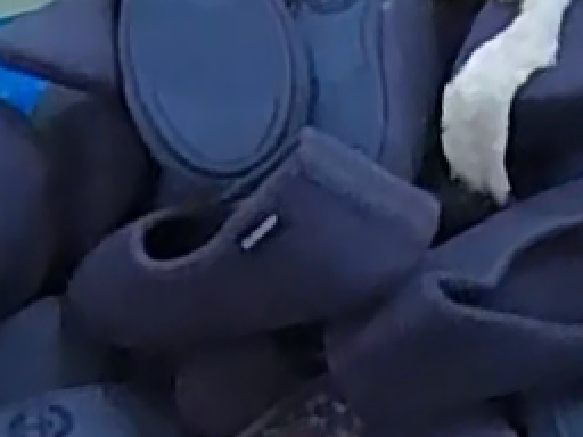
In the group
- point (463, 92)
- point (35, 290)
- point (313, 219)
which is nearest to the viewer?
point (313, 219)

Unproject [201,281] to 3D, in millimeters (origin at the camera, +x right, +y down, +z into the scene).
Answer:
(-45, 31, 700)

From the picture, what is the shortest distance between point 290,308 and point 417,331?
81mm

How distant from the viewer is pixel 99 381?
0.796 m

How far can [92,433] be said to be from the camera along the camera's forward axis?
0.761 meters

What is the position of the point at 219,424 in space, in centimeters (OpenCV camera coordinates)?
(-3.8, 10.7, 74.0)

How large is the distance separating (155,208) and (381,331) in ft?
0.592

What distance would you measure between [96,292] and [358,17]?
217 mm

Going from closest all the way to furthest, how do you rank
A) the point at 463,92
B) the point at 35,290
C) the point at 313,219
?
the point at 313,219 < the point at 463,92 < the point at 35,290

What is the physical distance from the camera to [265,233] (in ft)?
2.173

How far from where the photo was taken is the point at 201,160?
0.769 m

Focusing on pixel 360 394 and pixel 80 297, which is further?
pixel 80 297

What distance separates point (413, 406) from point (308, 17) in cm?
25.2

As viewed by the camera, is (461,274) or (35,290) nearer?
(461,274)

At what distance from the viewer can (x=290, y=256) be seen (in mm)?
677

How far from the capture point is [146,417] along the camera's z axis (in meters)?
0.770

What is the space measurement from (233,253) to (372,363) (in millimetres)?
83

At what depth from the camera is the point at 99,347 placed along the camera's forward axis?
2.612 ft

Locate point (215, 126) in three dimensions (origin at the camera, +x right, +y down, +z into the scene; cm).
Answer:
(-4.2, -5.0, 76.7)

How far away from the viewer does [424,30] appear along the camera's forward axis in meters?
0.811

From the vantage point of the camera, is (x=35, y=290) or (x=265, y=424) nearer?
(x=265, y=424)

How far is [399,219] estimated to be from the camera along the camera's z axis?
66.2 centimetres

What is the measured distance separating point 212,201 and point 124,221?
0.081 metres
